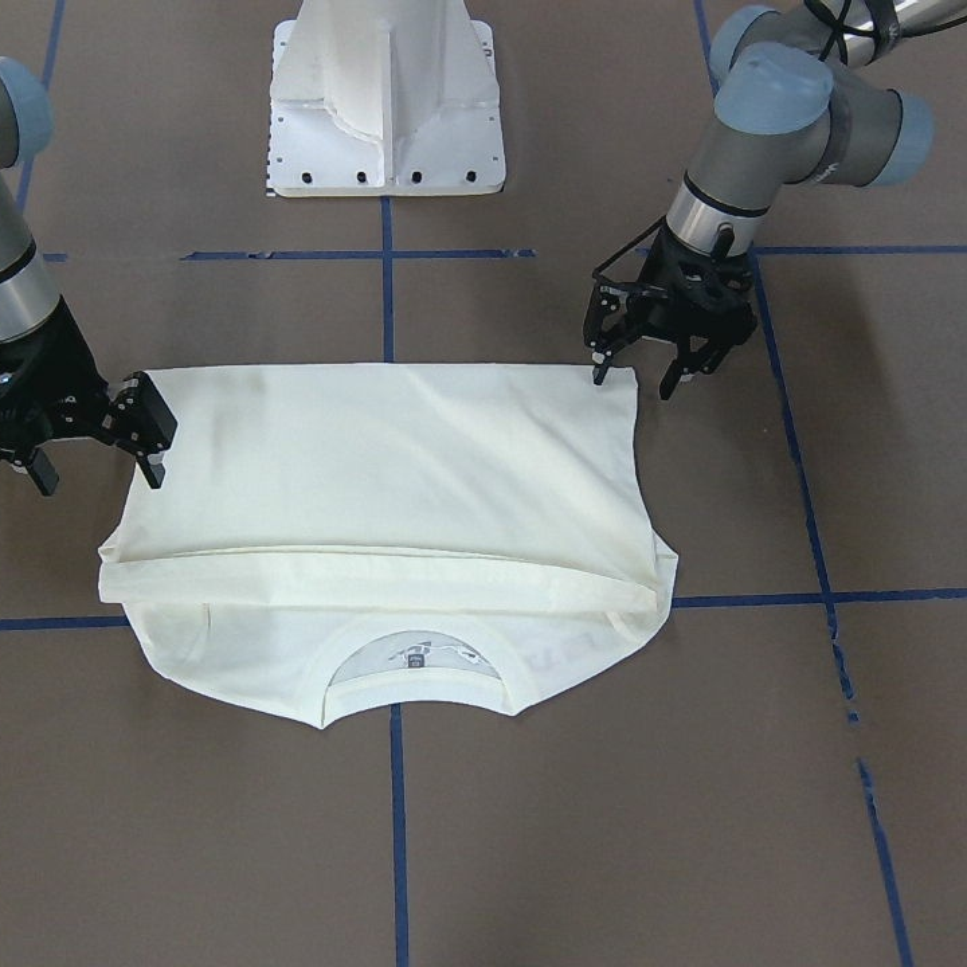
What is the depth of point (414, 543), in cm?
84.5
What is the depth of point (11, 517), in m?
0.853
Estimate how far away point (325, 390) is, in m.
0.898
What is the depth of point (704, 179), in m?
0.738
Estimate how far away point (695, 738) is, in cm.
79.8
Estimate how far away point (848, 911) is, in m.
0.741
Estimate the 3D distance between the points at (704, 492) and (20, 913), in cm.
68.6
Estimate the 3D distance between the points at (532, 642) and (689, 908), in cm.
24.6
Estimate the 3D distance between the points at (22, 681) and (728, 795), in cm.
60.7
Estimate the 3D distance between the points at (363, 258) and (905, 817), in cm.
74.3
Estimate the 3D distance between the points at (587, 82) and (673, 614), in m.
0.671
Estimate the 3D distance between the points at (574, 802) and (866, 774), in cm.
25.2
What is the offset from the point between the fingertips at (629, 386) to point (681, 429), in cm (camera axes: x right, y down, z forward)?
5.2, 4.3, 0.1
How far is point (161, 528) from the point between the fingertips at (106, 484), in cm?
8.2
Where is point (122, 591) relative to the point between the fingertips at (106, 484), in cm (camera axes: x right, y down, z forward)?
0.4, 9.1, 2.6
